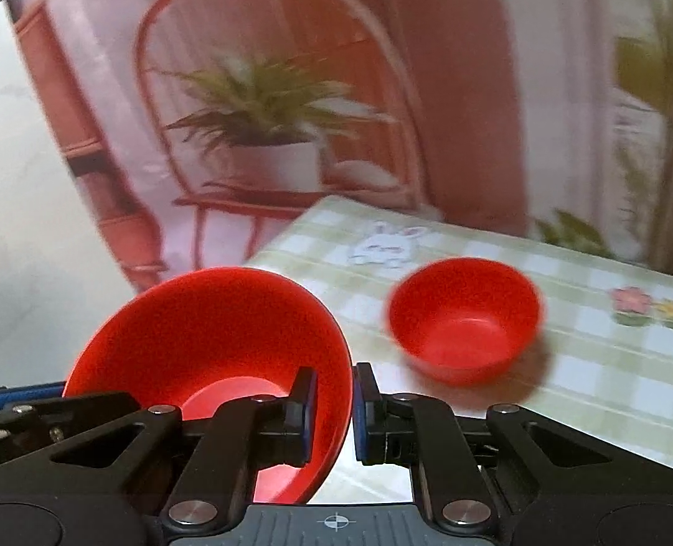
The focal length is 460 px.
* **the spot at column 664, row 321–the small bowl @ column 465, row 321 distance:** 185 millimeters.
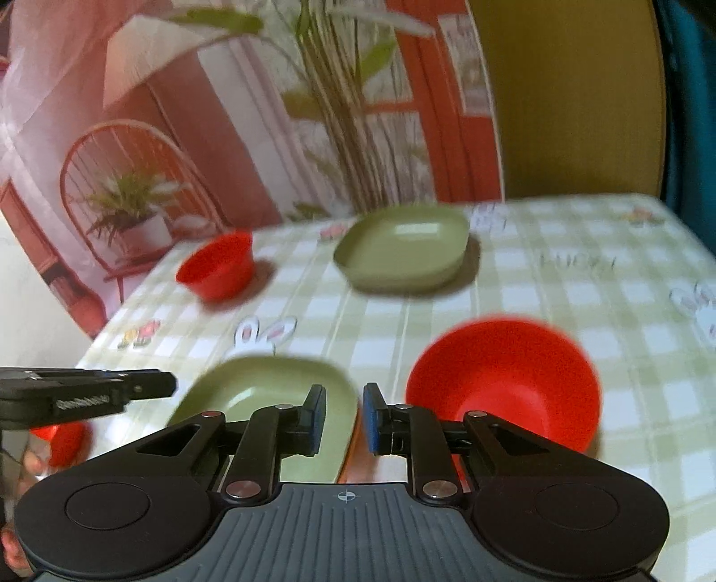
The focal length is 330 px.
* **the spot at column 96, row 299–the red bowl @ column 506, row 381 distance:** 1048 millimeters.
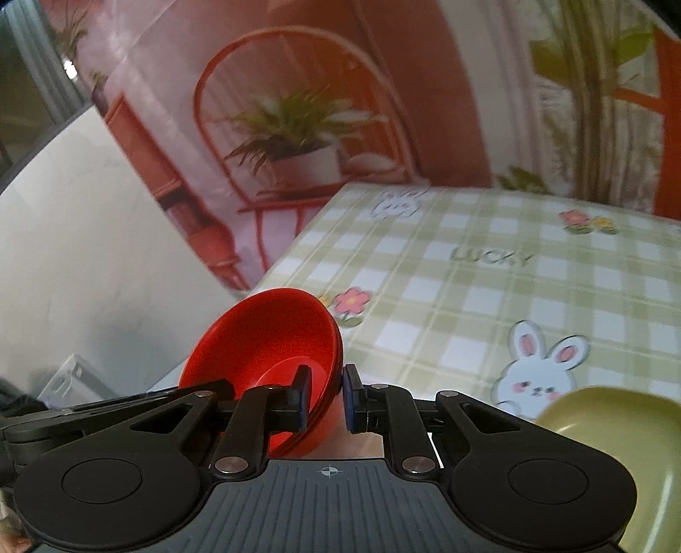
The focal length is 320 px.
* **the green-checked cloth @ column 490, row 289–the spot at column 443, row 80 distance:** 294 millimeters.
